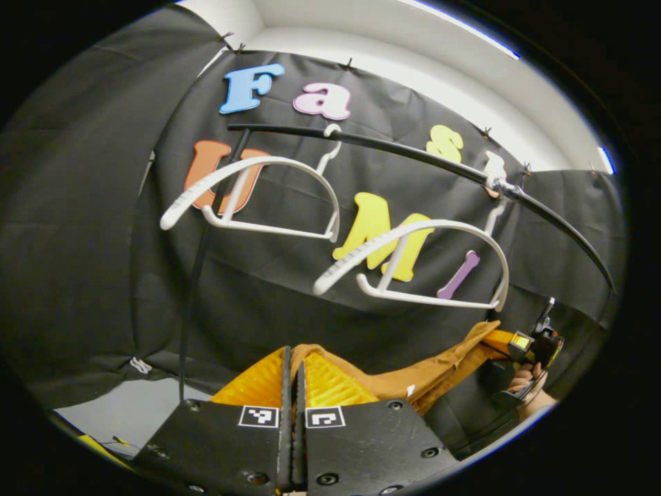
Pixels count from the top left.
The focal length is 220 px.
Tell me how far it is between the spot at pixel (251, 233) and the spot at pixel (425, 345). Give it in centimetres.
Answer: About 94.7 cm.
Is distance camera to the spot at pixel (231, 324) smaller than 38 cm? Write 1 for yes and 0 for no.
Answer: 0
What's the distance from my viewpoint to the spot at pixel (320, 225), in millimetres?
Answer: It's about 768 mm away.
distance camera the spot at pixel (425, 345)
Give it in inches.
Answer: Its depth is about 35.2 in.
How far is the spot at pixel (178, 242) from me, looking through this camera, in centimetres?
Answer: Estimated at 67.4 cm.
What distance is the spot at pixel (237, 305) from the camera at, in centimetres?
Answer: It's about 75.5 cm away.
